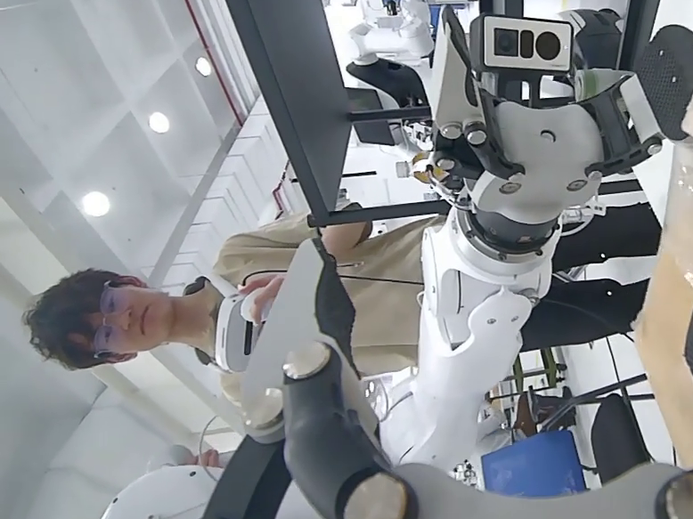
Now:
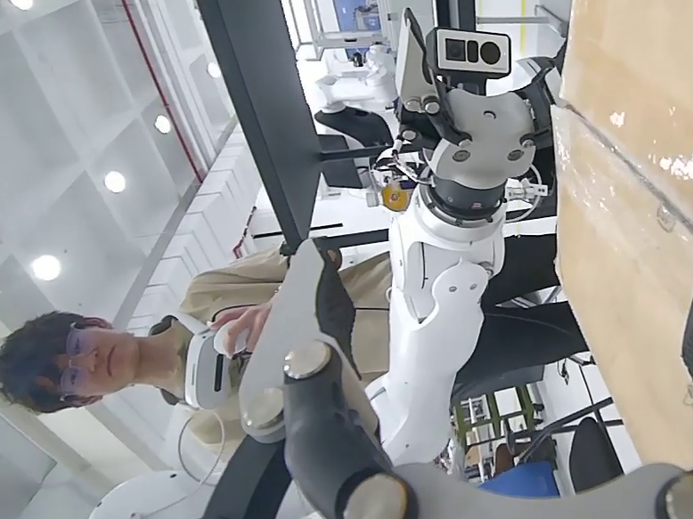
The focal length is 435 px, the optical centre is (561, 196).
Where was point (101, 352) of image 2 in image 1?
[134, 311]
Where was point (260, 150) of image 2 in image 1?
[284, 122]
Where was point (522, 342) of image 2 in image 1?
[555, 321]
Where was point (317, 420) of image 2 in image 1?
on the gripper
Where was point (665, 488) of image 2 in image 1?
on the gripper
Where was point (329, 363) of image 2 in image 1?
on the gripper
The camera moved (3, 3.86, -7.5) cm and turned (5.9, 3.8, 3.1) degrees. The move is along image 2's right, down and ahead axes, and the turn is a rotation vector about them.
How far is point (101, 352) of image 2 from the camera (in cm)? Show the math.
Match in image 1: (134, 311)
Lens distortion: too large to triangulate
Depth by eye ≈ 73.4 cm
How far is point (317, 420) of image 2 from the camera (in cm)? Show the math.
Match in image 1: it moves with the camera, so can't triangulate
Depth by eye ≈ 6.7 cm
